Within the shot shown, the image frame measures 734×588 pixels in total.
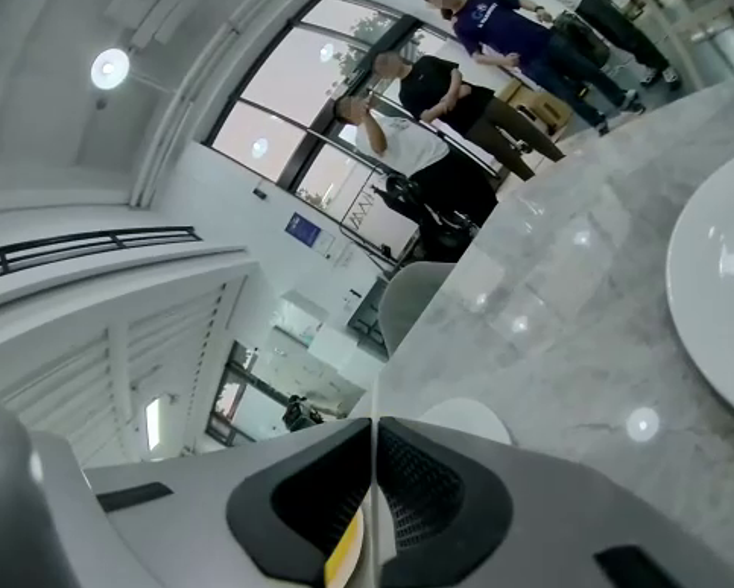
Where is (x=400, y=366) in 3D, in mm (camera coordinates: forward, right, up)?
(397, 59, -131)

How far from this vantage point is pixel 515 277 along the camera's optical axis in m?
0.232

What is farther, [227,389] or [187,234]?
[227,389]

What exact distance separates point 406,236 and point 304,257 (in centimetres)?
142.5

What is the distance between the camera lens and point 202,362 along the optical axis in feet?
12.096

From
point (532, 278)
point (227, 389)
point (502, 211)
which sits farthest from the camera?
point (227, 389)

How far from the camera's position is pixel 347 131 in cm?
296.7

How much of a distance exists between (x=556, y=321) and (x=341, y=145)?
3631mm

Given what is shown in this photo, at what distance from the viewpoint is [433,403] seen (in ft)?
0.771

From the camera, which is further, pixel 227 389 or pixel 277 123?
pixel 227 389

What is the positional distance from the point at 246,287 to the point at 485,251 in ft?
11.950

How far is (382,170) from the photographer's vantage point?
291.7 cm

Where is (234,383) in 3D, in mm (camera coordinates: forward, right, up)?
(4055, -2634, -1742)

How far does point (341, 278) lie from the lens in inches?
124.12

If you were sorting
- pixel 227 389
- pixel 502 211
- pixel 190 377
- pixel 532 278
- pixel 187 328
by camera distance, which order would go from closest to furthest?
pixel 532 278
pixel 502 211
pixel 187 328
pixel 190 377
pixel 227 389

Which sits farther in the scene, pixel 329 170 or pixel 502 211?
pixel 329 170

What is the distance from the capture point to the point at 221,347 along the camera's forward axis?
3598 millimetres

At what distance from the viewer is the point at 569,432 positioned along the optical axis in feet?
0.292

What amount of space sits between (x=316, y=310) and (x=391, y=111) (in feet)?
9.951

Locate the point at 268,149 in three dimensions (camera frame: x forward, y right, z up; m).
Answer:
(3.124, -1.531, 2.228)

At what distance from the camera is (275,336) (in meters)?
3.018

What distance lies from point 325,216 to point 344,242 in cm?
43.3

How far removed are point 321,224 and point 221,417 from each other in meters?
4.648
